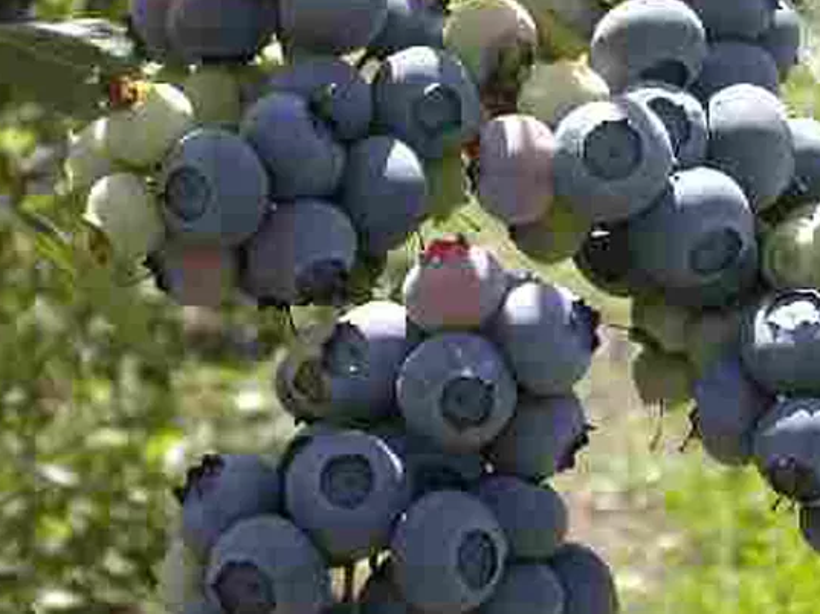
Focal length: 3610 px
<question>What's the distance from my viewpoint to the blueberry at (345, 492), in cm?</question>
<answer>about 41.6cm</answer>
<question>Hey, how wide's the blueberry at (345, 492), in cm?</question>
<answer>about 1.5cm</answer>
